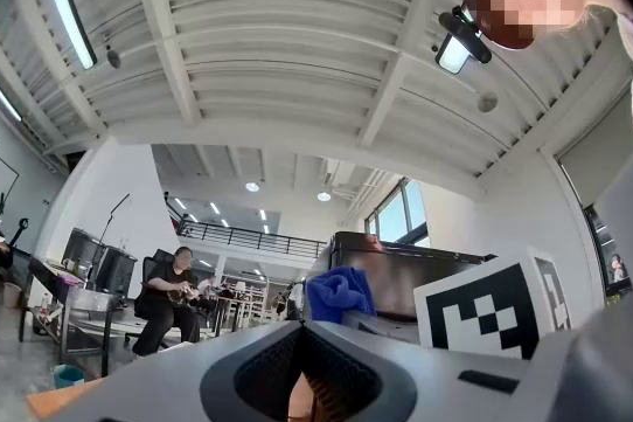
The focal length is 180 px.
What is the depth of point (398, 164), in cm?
176.5
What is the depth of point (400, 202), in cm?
460.8
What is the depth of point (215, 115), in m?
1.689
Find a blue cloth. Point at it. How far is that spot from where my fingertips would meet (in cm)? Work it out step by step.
Where the fingertips would meet: pixel (313, 316), depth: about 11.0 cm
Blue cloth: pixel (342, 289), depth: about 18.5 cm
Ahead = object depth - fingertip depth = 18.5 - 11.0 = 7.5 cm
Right of the fingertips: about 3.7 cm
Down from the fingertips: about 0.6 cm
Straight-line distance = sqrt(ahead^2 + right^2 + down^2) = sqrt(7.5^2 + 3.7^2 + 0.6^2) = 8.4 cm
